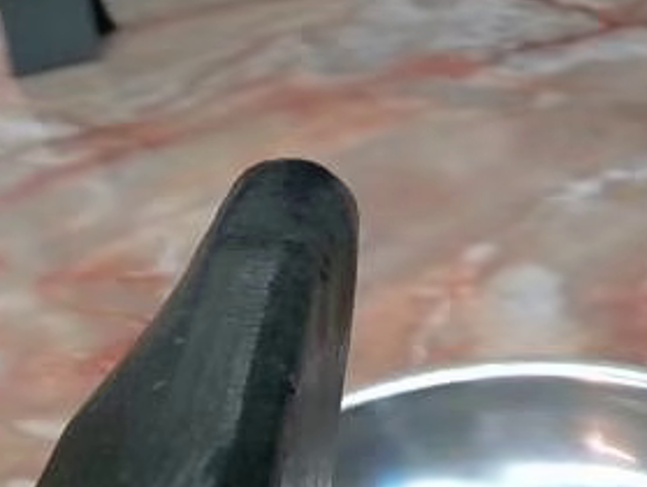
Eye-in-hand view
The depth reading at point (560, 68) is 50 centimetres.
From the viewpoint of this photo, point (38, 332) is 38 centimetres away.
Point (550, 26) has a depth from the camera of 56 centimetres.
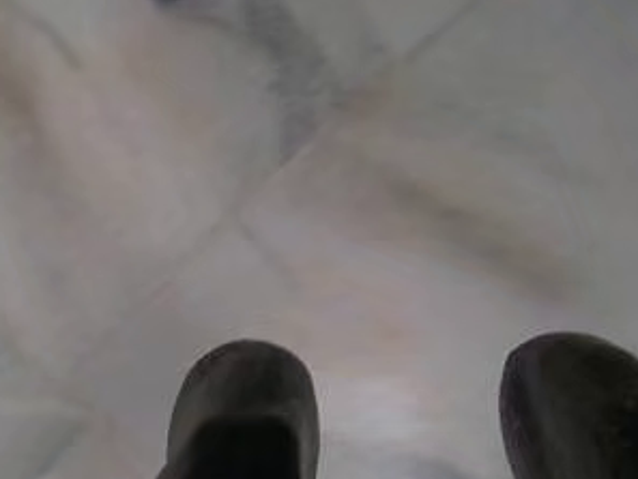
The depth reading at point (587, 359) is 9 centimetres.
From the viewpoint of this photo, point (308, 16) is 73 centimetres away.
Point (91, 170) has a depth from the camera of 69 centimetres.
